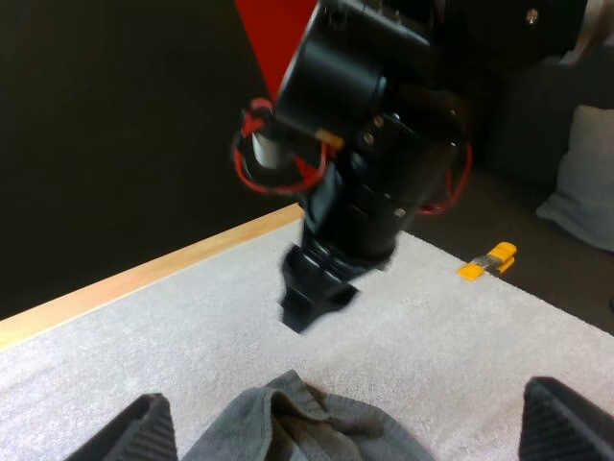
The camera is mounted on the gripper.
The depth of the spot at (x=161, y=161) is 30.8 inches.
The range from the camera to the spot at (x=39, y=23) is 24.3 inches.
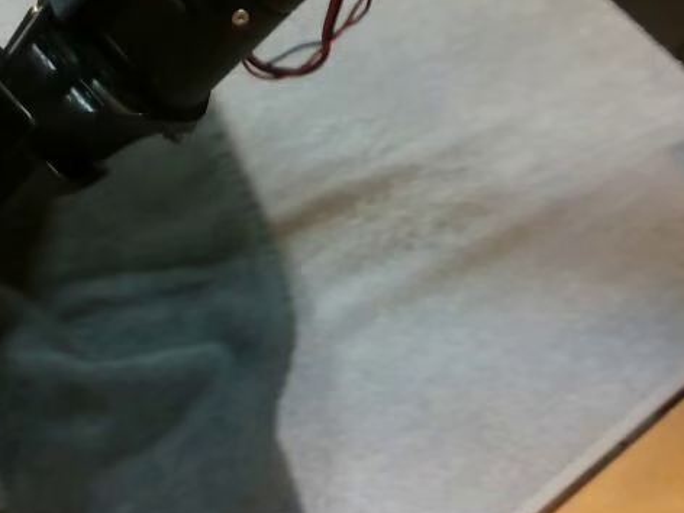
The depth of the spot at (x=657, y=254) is 21.6 inches.
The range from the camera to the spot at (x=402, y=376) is 17.8 inches.
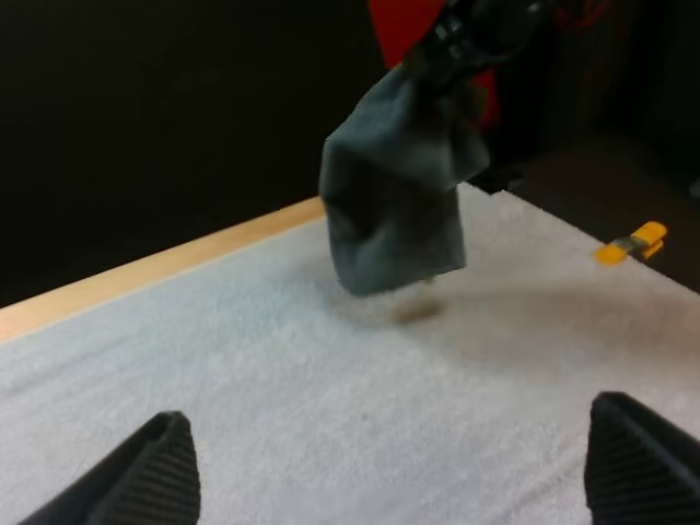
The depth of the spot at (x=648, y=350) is 22.8 inches.
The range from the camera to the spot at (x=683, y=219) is 31.4 inches.
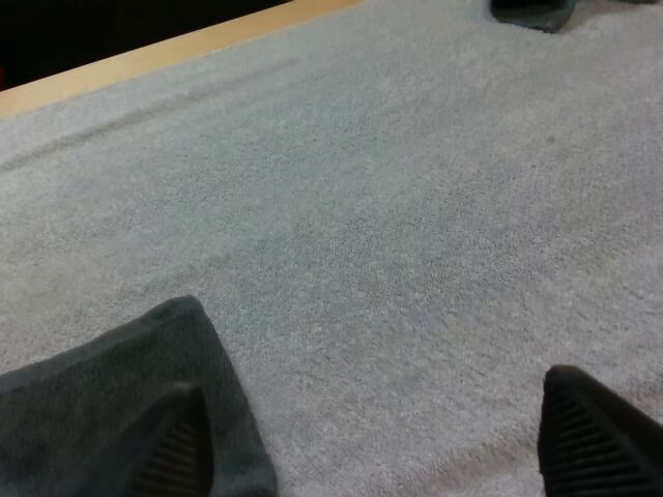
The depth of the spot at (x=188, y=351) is 13.0 inches.
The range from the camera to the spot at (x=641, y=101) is 17.1 inches.
